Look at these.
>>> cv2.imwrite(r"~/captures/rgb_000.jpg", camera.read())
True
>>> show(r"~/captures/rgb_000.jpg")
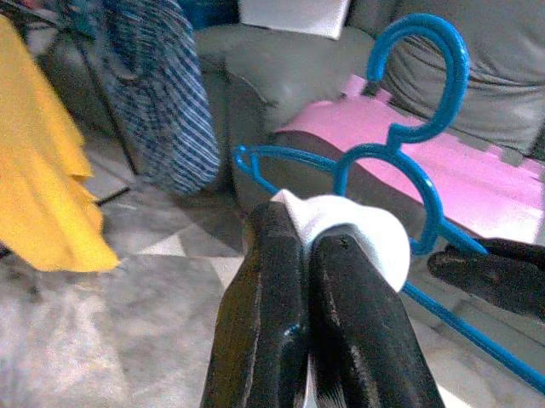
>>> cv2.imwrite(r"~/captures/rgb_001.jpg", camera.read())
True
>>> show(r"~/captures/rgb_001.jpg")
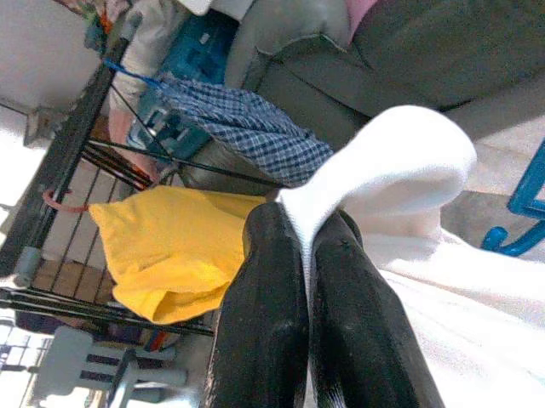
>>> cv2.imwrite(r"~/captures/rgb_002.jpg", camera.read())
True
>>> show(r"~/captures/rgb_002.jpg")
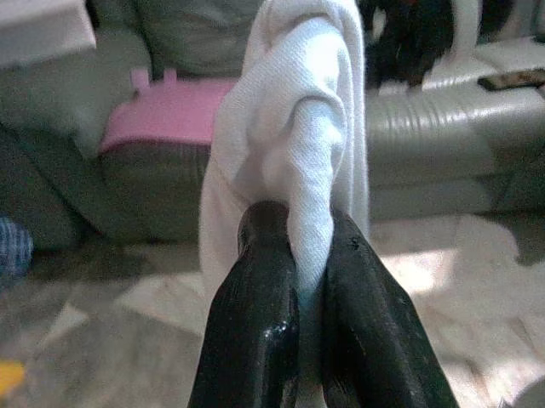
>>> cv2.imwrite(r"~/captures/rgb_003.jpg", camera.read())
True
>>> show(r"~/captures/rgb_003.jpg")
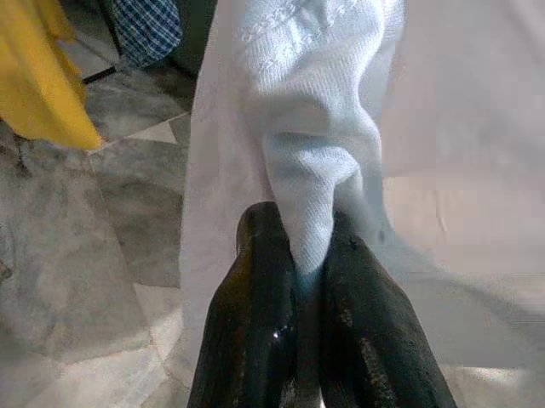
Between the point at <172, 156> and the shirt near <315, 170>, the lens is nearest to the shirt near <315, 170>.
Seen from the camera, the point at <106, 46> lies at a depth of 42.2 inches.
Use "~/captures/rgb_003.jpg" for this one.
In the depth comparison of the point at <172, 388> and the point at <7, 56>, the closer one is the point at <7, 56>.
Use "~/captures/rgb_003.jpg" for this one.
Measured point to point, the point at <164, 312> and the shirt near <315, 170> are 27.8 inches apart.
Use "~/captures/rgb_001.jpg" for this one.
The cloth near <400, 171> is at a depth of 3.2 inches.
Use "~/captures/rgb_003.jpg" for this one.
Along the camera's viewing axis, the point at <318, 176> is 2.8 inches out.
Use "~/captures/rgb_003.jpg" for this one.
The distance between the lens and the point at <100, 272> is 28.1 inches.
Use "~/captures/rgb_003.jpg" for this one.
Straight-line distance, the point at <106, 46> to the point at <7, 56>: 26.9 inches.
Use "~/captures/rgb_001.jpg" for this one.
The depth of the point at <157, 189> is 28.1 inches.
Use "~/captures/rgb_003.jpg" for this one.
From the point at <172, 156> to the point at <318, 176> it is 35.0 inches.
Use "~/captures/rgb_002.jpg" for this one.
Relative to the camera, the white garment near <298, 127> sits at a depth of 2.8 inches.
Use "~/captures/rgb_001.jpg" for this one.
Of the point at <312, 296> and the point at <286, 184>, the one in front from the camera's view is the point at <312, 296>.
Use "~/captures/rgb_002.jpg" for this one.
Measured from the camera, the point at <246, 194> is 3.6 inches away.
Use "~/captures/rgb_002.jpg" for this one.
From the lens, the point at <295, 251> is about 2.6 inches away.
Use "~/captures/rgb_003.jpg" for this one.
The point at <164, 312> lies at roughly 27.5 inches from the camera.
